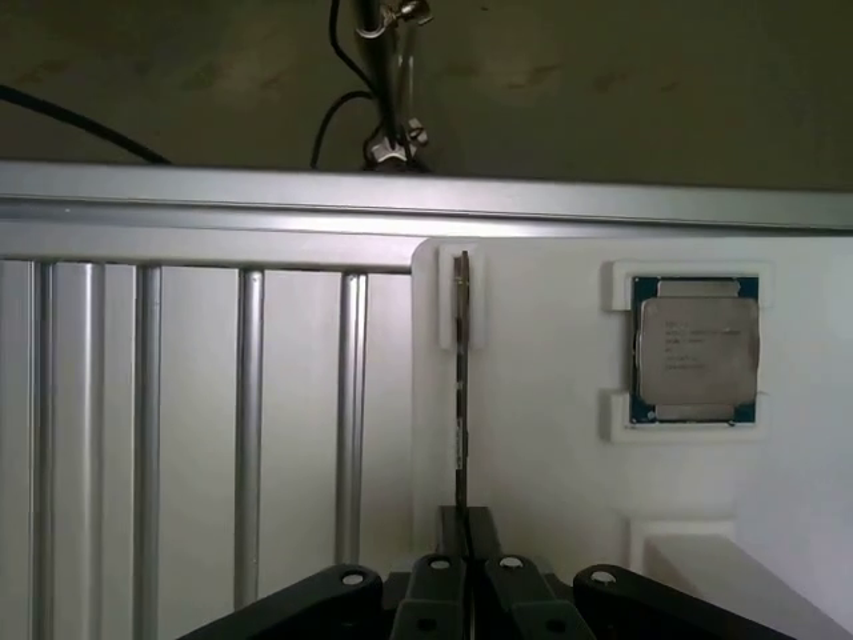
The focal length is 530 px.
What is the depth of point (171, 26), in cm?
106.3
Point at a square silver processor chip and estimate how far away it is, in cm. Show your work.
Position in the image: (697, 343)
Edge pixels: (636, 358), (757, 358)
Size in pixels = 757 - 636 = 121 px
Physical size ≈ 4.2 cm
Distance from the camera = focal length · physical size / size in pixels = 530 · 4.2 / 121 = 18.4 cm
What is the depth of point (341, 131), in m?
1.06
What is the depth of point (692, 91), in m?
1.07
